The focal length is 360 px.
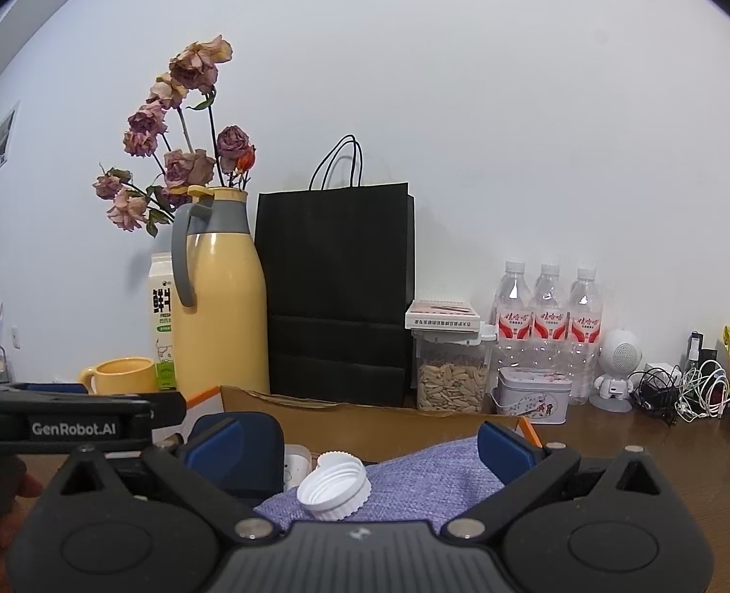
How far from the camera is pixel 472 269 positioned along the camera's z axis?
586 mm

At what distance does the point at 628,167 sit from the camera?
500 mm

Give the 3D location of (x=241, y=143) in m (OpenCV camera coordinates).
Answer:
(-0.177, -0.227, 0.473)

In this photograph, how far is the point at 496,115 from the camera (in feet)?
1.815

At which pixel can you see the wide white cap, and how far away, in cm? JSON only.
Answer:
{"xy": [334, 485], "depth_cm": 16.9}

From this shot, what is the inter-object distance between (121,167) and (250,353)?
719 mm

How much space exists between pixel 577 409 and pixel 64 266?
1365 millimetres

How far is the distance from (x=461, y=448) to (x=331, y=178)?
1.785 ft

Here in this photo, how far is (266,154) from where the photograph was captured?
2.147ft

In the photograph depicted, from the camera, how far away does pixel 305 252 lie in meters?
0.544

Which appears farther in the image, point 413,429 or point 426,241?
point 426,241

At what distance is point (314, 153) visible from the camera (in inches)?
24.93

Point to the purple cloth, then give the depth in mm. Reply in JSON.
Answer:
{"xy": [424, 477], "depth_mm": 174}

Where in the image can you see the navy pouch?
[245, 453]

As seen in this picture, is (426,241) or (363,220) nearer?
(363,220)

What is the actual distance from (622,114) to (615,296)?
355mm

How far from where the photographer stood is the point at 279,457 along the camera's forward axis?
0.740ft

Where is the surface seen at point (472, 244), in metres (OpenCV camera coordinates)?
(0.179, -0.090, 0.583)

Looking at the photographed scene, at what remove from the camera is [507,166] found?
558 mm

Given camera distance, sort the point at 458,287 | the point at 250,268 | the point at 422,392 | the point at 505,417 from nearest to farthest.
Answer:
the point at 505,417
the point at 250,268
the point at 422,392
the point at 458,287
